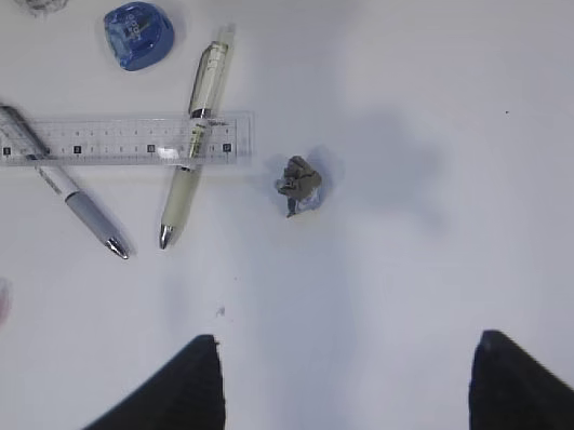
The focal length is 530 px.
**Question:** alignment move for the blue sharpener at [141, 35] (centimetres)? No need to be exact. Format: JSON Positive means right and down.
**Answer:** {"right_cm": -12, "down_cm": -5}

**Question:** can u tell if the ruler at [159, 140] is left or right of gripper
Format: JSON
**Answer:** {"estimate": "left"}

